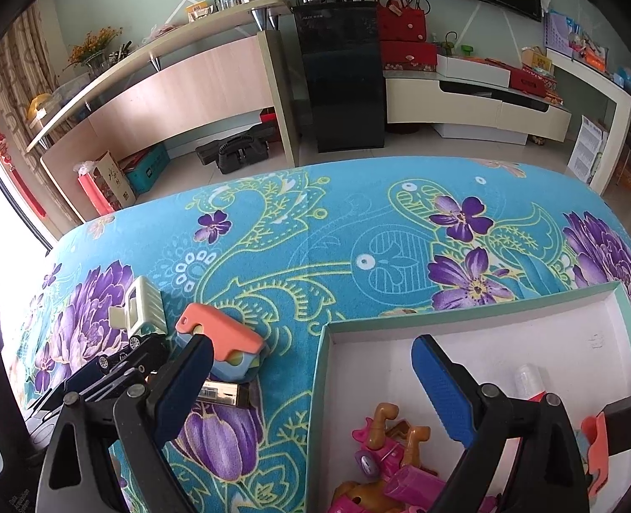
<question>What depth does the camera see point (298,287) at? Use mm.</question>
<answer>199 mm</answer>
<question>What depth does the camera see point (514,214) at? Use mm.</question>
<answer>208 mm</answer>
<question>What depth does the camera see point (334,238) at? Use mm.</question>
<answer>222 mm</answer>
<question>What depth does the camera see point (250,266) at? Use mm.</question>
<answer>217 mm</answer>
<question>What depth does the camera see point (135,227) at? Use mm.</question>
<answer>293 mm</answer>
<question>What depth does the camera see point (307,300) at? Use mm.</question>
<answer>192 mm</answer>
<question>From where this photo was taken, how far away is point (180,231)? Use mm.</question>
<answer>261 mm</answer>
